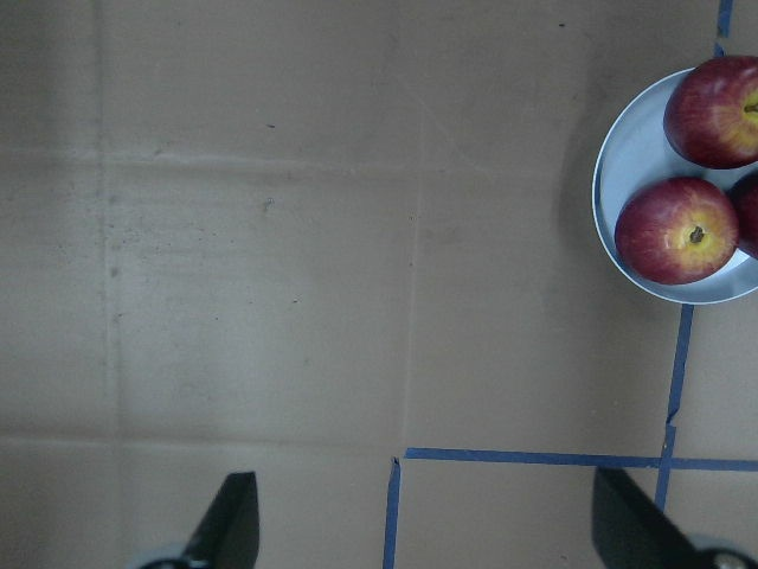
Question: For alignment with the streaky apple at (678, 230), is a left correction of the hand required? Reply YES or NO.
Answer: NO

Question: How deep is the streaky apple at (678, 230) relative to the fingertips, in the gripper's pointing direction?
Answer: 9.0 inches.

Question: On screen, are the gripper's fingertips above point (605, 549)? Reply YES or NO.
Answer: YES.

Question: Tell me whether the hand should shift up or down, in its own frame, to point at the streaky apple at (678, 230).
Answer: Up.

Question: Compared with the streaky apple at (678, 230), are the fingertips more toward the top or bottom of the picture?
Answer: Bottom.

